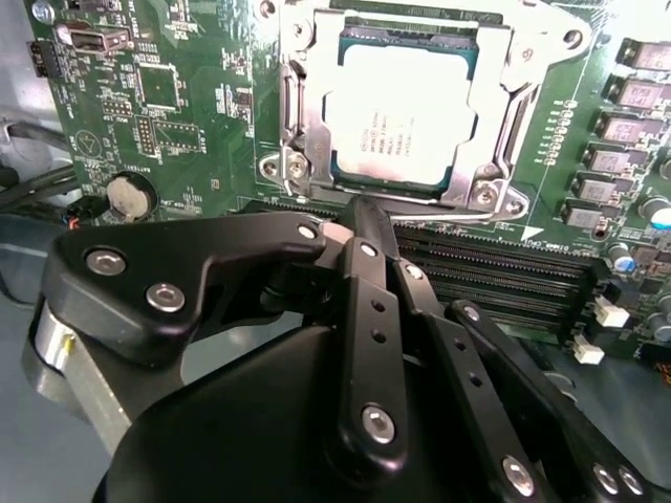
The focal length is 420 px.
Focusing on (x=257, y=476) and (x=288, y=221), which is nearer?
(x=257, y=476)

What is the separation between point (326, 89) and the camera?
0.456 ft

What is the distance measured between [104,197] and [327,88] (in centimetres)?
12.4

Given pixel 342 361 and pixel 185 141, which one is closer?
pixel 342 361

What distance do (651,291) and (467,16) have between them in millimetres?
125

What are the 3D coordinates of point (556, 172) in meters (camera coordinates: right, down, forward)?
(0.077, -0.026, 0.143)

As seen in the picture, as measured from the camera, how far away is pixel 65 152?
0.677 feet

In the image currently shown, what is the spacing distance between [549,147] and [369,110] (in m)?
0.062

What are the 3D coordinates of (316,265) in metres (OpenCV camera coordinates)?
(-0.005, 0.005, 0.114)

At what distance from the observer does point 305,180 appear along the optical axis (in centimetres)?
16.1

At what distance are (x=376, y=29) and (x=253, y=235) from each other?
0.076m

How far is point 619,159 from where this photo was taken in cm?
13.0

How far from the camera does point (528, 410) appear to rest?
3.86 inches

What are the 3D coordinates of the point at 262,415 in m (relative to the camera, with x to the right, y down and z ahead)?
(-0.012, 0.027, 0.067)

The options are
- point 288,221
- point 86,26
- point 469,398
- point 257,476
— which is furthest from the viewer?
point 86,26

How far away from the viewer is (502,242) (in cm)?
16.2

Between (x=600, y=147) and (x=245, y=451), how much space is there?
5.35 inches

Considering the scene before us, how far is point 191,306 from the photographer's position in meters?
0.076

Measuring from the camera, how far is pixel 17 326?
0.577 ft

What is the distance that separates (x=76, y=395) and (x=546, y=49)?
0.483ft

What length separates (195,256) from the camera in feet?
0.286

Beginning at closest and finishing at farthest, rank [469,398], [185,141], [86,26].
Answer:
[469,398]
[86,26]
[185,141]

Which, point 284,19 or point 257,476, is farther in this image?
point 284,19
